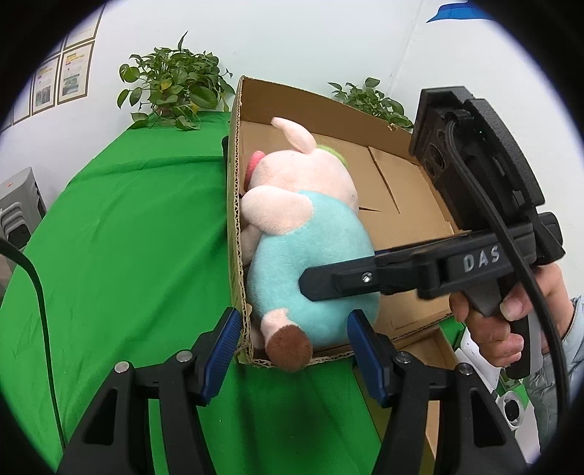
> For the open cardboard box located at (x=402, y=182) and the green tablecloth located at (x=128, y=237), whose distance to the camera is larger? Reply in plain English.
For the open cardboard box located at (x=402, y=182) versus the green tablecloth located at (x=128, y=237), the deeper object is the open cardboard box.
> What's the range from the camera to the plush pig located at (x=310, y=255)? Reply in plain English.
The plush pig located at (x=310, y=255) sits 0.123 meters from the camera.
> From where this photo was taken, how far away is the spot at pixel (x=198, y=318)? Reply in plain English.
From where the picture was taken, the spot at pixel (x=198, y=318) is about 0.182 meters away.
